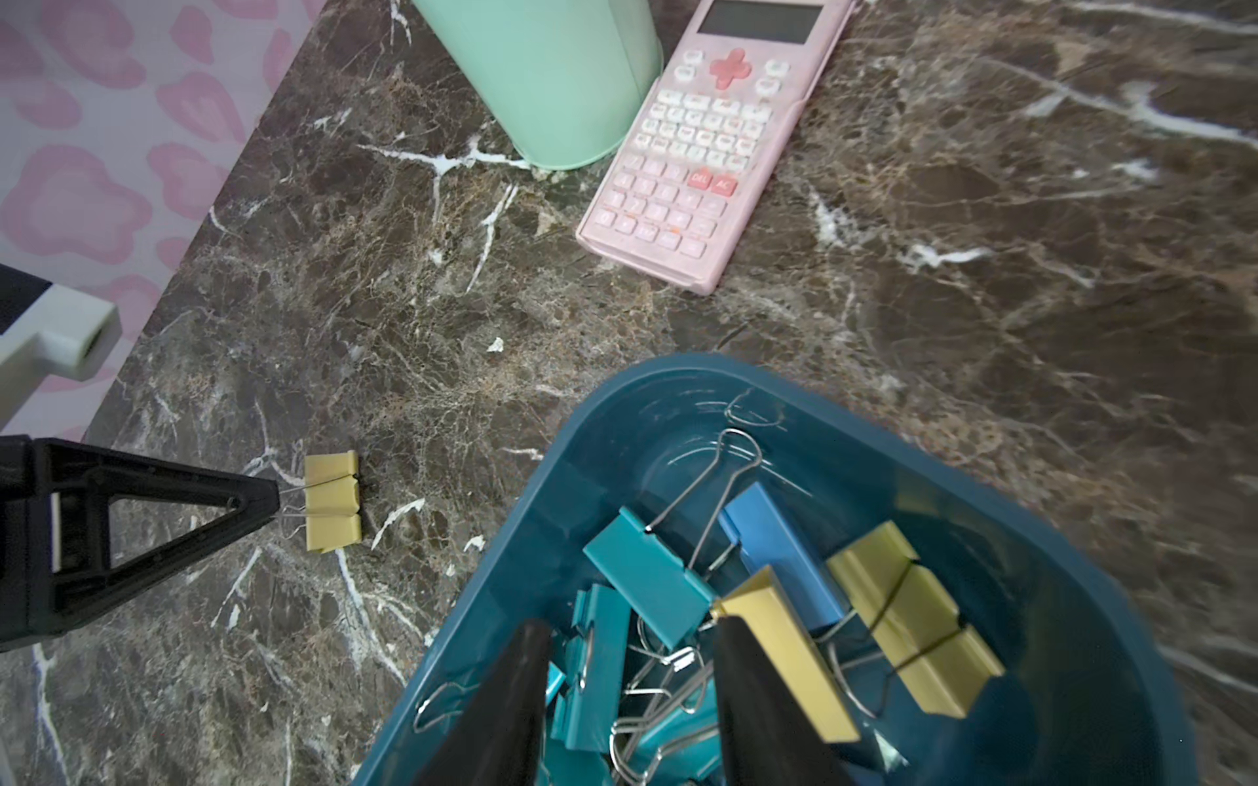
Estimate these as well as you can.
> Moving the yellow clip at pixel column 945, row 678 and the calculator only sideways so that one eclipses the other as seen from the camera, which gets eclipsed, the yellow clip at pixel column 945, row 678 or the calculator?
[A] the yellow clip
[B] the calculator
[B] the calculator
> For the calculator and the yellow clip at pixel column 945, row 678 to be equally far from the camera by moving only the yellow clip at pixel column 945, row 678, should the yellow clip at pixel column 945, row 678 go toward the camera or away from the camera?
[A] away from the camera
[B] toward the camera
[A] away from the camera
